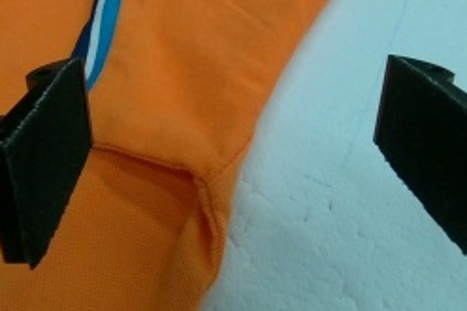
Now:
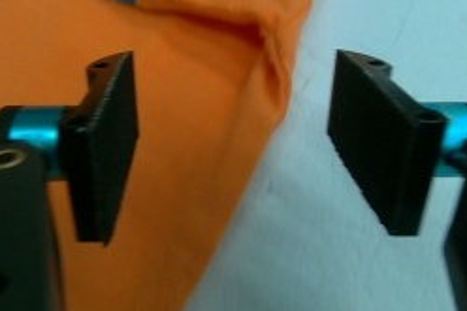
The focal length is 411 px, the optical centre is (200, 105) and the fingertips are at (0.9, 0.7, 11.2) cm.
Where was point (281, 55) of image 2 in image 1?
[213, 207]
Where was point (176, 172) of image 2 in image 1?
out of view
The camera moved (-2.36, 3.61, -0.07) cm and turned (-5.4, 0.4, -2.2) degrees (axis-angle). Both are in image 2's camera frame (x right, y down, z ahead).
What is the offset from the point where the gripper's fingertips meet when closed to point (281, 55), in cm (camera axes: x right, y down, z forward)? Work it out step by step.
Match in image 1: (213, 207)
Lens distortion: small
With the camera's turn undone = (213, 207) rotated by (5.4, -0.4, 2.2) degrees = (207, 167)
Parallax in y = 167 - 55 = 112 px
Pixels from centre = 167 - 105 = 62 px
Depth = (focal length * move down - pixels from centre * move ahead) / parallax = (411 * 3.61 - 62 * (-0.07)) / 112 = (1483.71 - (-4.34)) / 112 = 1488.05 / 112 = 13.3 cm
Right of the camera = (x - centre x) * depth / focal length = (281 - 200) * 13.3 / 411 = 2.6 cm
Down from the camera = (y - centre y) * depth / focal length = (55 - 105) * 13.3 / 411 = -1.6 cm
From the fingertips = (right, down, depth) - fingertips = (2.6, -1.6, 13.3) - (0.9, 0.7, 11.2) = (1.7, -2.3, 2.1) cm
Between the fingers? no
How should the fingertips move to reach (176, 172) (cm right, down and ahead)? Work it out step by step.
Match in image 1: out of view, so can't triangulate
Estimated depth ≈ 12.5 cm
Right of the camera = (x - centre x) * depth / focal length = (176 - 200) * 12.5 / 411 = -0.7 cm
Down from the camera = (y - centre y) * depth / focal length = (172 - 105) * 12.5 / 411 = 2.0 cm
From the fingertips = (right, down, depth) - fingertips = (-0.7, 2.0, 12.5) - (0.9, 0.7, 11.2) = (-1.6, 1.3, 1.3) cm
Between the fingers? maybe
